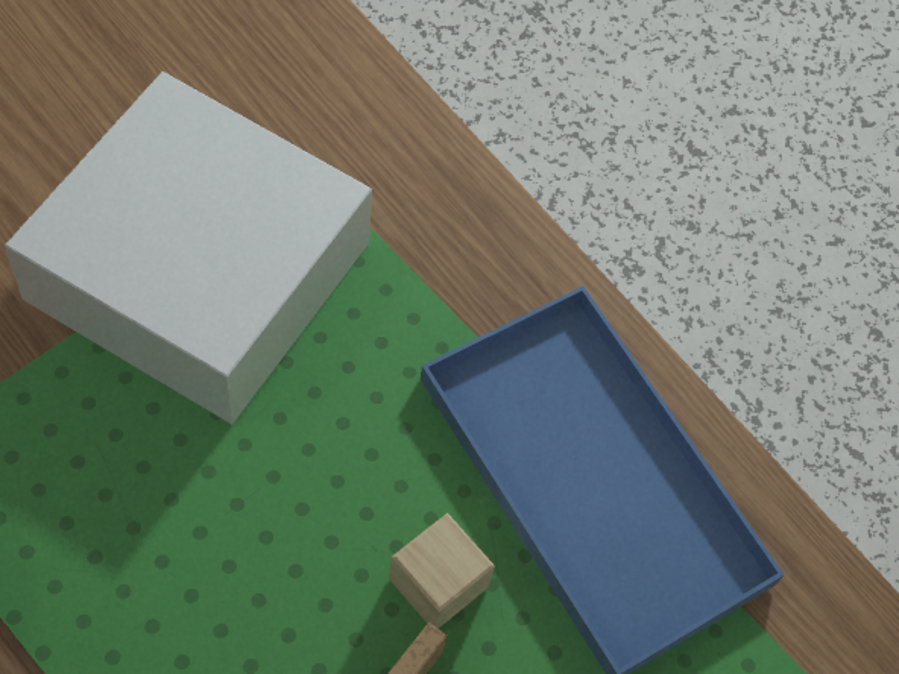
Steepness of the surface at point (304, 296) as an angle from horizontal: 90 degrees
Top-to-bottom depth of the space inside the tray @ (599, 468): 1.3cm
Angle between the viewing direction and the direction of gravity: 27 degrees
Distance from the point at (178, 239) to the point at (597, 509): 23.4cm
